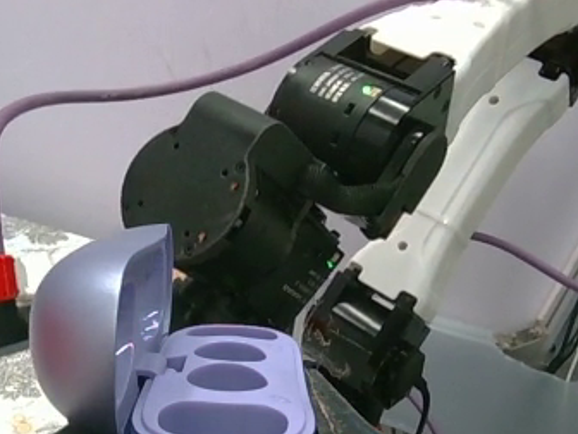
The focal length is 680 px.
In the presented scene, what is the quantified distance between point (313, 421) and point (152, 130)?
69.5 cm

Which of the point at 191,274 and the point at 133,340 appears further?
the point at 191,274

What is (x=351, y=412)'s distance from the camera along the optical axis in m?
0.112

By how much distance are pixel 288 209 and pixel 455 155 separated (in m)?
0.235

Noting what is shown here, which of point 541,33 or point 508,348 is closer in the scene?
point 541,33

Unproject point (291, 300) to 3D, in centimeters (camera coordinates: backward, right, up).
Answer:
(-32.0, 0.1, -4.0)

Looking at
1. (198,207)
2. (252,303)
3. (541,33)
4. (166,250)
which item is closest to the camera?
(166,250)

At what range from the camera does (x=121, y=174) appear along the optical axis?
78.6cm

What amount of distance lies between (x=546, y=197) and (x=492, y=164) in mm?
310

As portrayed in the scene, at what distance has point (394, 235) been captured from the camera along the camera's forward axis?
49.3cm

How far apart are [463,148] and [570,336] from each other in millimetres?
392

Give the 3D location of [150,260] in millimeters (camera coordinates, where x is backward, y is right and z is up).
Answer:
(-112, -23, -7)

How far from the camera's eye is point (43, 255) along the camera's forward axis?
2.318 ft

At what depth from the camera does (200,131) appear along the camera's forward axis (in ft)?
0.866

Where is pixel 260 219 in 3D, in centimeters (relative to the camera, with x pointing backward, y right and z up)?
(-26.2, -1.1, -0.1)

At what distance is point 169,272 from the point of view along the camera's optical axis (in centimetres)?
12.9

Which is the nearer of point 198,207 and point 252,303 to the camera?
point 198,207

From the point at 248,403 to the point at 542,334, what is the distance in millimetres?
757

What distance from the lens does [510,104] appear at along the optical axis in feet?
1.597

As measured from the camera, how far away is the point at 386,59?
34.6 centimetres

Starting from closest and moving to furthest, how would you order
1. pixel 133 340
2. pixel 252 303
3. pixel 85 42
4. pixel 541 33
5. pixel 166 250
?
pixel 133 340 < pixel 166 250 < pixel 252 303 < pixel 541 33 < pixel 85 42

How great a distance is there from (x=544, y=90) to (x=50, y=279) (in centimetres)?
45.4

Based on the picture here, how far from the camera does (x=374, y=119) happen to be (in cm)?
31.2
